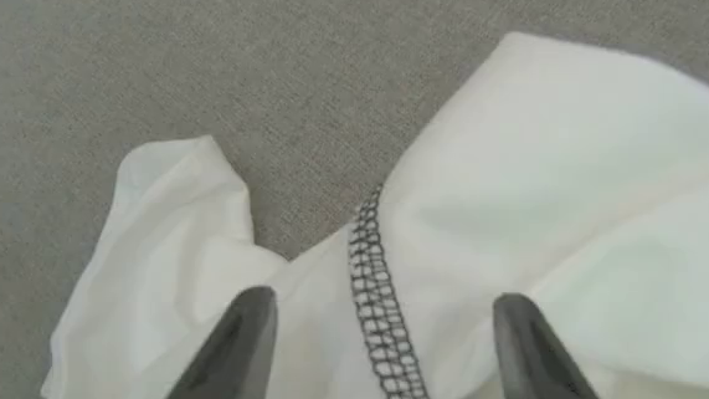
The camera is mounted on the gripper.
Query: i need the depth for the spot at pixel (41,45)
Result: 33.8 cm
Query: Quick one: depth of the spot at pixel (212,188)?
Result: 22.6 cm
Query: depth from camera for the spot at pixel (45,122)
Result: 30.3 cm
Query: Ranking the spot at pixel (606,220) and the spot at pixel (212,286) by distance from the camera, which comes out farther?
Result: the spot at pixel (212,286)
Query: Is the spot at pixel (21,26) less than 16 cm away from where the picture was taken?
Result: no
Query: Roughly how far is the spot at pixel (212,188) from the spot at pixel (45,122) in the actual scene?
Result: 13.0 cm
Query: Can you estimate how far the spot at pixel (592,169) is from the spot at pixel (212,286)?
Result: 12.0 cm
